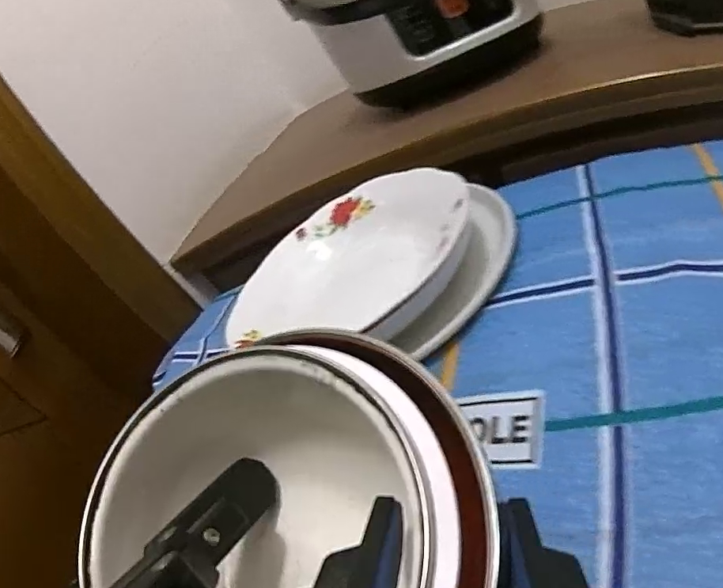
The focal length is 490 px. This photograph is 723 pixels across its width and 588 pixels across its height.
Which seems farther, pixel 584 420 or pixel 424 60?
pixel 424 60

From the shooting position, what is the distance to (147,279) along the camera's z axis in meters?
0.507

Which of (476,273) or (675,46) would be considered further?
(675,46)

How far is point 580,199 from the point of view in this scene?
0.273 metres

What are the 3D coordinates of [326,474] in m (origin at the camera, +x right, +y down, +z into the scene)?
(-0.012, 0.053, 0.137)

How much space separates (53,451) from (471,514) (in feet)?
2.132

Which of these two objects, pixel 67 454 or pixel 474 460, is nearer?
pixel 474 460

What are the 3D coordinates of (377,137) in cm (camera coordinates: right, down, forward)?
(1.1, -14.4, 42.9)

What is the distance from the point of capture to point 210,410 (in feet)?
0.466

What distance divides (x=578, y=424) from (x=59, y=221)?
496 mm

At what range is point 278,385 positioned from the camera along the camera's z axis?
0.442 feet

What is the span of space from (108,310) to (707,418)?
0.550 meters

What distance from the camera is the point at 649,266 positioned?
20.5 cm

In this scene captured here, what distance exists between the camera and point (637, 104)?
0.923 feet

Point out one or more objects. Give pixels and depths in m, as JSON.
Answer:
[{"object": "white label", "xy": [505, 432], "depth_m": 0.188}]

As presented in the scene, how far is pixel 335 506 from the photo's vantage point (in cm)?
13.4

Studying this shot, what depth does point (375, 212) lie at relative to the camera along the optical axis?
1.159 feet

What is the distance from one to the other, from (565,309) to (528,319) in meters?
0.019
